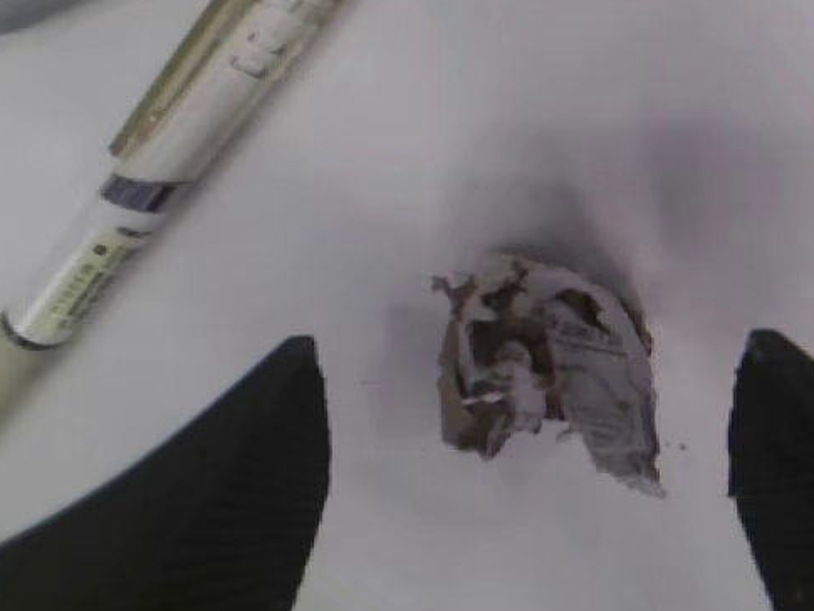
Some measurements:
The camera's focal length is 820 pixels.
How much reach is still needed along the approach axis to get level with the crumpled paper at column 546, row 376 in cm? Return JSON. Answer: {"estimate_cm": 1.3}
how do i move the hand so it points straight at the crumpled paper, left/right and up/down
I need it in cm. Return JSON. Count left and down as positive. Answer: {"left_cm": -0.4, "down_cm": 1.3}
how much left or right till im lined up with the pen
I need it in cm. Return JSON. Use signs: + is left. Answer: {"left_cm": 5.4}
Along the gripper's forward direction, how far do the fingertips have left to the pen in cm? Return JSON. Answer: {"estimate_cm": 3.1}
